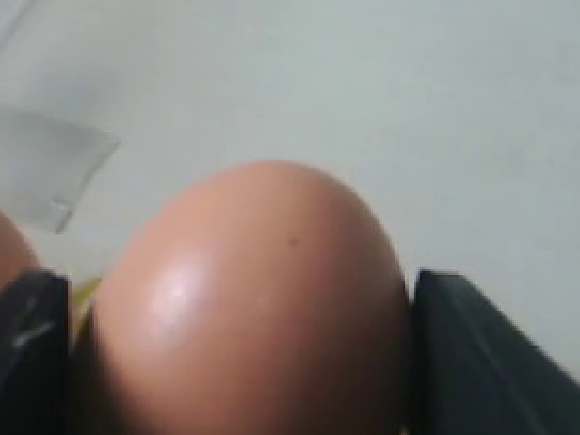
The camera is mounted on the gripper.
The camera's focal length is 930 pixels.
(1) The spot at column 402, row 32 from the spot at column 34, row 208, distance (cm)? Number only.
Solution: 10.1
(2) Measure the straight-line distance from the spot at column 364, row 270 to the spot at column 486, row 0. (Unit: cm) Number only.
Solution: 14.7
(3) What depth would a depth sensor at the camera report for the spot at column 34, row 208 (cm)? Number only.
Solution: 22.5
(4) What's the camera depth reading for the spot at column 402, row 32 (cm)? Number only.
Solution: 23.4
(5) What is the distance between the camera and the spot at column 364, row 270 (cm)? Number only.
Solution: 10.8
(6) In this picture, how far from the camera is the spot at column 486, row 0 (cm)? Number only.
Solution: 23.4
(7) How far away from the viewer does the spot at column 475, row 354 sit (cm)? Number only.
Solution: 9.8
